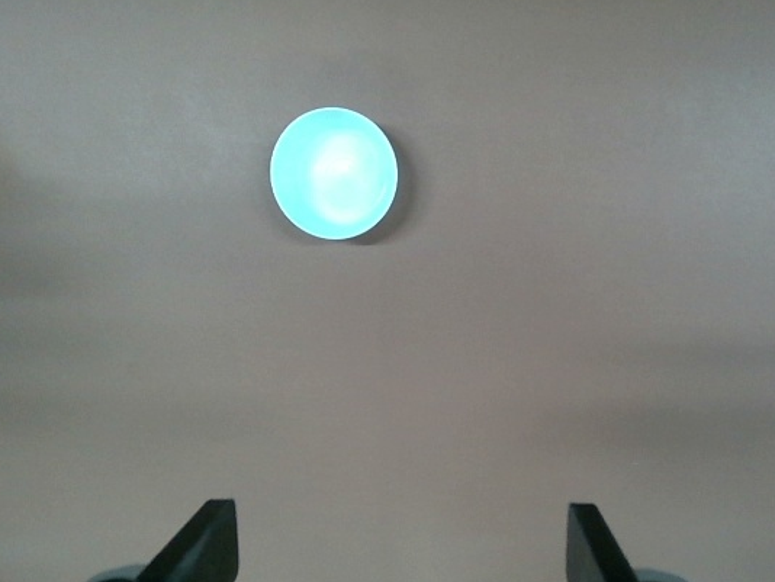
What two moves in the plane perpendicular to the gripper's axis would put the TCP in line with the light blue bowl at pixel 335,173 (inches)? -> 3.7 in to the left, 5.9 in up
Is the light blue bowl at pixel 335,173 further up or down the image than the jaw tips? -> up
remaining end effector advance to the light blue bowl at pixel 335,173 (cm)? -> roughly 41.2 cm
